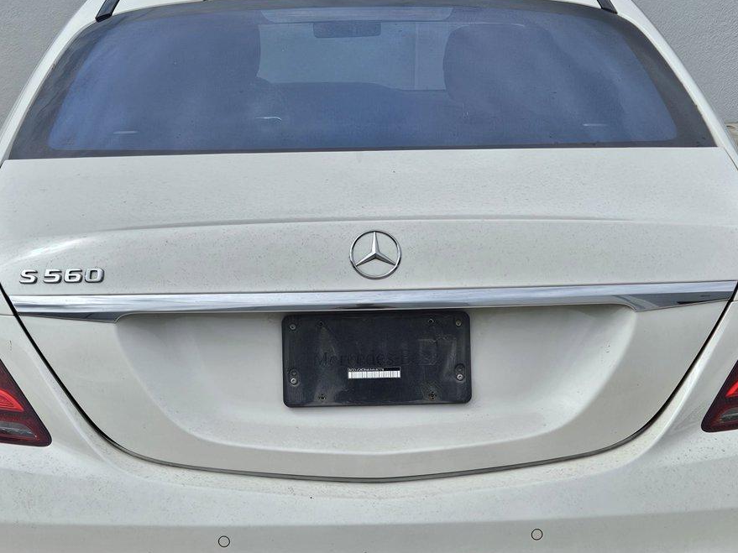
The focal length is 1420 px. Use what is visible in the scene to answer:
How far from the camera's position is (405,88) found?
3197 millimetres

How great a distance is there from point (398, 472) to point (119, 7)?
5.15 ft

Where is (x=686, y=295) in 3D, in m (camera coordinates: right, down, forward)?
(0.52, 0.03, 2.35)

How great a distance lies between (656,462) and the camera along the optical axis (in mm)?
2354

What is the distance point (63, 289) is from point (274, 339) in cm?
36

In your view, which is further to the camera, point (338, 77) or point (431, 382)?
point (338, 77)

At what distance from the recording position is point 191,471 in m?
2.36

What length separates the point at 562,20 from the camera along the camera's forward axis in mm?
3339

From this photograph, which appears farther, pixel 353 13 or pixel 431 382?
pixel 353 13

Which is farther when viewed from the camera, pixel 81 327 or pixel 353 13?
pixel 353 13

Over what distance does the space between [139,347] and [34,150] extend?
69 centimetres

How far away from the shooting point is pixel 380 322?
7.68 ft

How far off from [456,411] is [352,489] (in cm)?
22

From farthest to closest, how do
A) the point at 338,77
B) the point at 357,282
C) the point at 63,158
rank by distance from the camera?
1. the point at 338,77
2. the point at 63,158
3. the point at 357,282

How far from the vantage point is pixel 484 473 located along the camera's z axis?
2.36 meters

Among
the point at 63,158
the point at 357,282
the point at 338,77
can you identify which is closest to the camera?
the point at 357,282

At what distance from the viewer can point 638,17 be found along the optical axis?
11.3 feet

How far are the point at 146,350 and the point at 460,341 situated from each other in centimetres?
52

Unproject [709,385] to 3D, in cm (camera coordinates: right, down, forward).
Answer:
(57, 18, 237)

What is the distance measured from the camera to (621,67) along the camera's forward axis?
318cm

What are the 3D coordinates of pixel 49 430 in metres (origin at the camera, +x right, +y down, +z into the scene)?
(-0.53, 0.26, 2.37)

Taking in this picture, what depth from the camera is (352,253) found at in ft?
7.65

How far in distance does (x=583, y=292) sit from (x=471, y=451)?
0.32 m
